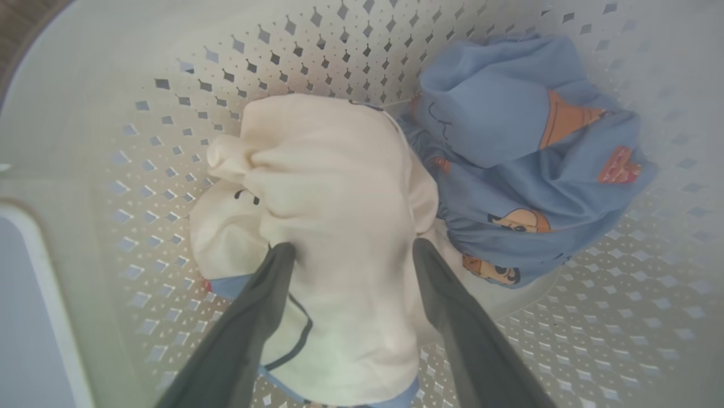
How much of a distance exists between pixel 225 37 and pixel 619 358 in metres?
0.256

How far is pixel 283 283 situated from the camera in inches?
3.59

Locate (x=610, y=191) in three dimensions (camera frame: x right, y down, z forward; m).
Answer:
(0.117, -0.014, 0.126)

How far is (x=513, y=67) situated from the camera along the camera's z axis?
0.399 feet

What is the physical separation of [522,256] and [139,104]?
0.212 metres

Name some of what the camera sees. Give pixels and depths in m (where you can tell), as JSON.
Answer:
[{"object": "blue garment", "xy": [508, 141], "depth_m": 0.133}, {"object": "basket", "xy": [169, 113], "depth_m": 0.126}, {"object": "cream garment", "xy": [334, 170]}]

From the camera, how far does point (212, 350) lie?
0.063 meters

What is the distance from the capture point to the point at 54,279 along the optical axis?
93 mm

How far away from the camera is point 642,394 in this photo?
0.427 ft

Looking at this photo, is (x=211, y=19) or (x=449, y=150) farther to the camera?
(x=449, y=150)

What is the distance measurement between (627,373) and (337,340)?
159 millimetres

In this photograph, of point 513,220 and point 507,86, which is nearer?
point 507,86

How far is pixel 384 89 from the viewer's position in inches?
6.97

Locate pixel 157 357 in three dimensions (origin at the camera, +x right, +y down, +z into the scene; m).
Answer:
(-0.088, 0.059, 0.117)

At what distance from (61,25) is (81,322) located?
0.101 meters

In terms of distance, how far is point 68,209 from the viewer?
9.7cm

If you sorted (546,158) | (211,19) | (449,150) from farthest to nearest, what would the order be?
(449,150) > (546,158) > (211,19)

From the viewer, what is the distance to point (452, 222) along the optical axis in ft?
0.607
